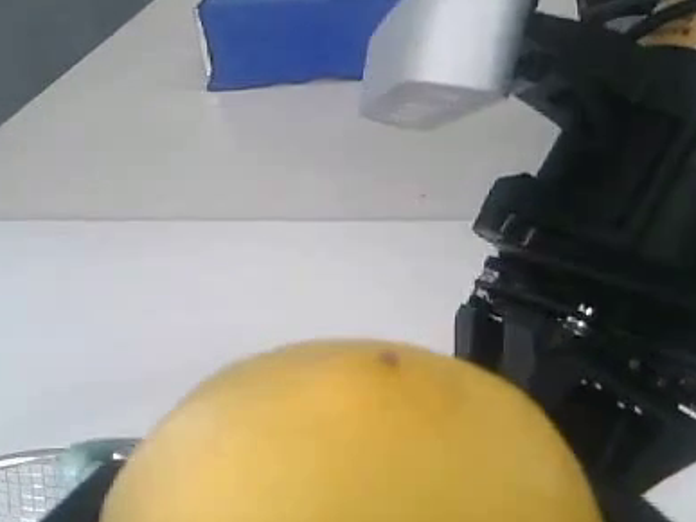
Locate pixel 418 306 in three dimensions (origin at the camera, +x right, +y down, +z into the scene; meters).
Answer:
(0.052, 0.034, 0.653)

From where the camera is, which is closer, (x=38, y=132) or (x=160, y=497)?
(x=160, y=497)

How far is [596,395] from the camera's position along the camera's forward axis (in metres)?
0.248

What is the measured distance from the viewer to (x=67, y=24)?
182.0 cm

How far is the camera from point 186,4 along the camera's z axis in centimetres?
155.5

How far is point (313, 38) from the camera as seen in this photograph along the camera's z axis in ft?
3.652

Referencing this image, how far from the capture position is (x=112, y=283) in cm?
74.3

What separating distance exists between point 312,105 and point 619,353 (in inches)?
33.54

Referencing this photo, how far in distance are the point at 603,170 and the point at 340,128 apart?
747 millimetres

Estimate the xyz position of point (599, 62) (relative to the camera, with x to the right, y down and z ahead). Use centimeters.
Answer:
(7.0, -5.5, 25.1)

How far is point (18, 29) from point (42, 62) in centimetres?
8.0

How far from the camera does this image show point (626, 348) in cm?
24.7

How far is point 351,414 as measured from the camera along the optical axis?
0.083 meters

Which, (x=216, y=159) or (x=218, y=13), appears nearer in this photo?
(x=216, y=159)

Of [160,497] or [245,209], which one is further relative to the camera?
[245,209]

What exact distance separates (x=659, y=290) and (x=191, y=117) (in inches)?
35.44

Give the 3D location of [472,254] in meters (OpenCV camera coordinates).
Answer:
(0.099, -0.005, 0.708)

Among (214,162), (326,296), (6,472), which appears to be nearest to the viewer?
(6,472)

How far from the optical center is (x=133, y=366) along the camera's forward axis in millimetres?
633

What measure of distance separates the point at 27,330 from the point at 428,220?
344mm

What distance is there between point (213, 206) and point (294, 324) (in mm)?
245

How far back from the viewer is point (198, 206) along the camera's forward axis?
86.3 cm

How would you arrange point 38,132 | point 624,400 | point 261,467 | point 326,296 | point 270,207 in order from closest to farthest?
1. point 261,467
2. point 624,400
3. point 326,296
4. point 270,207
5. point 38,132
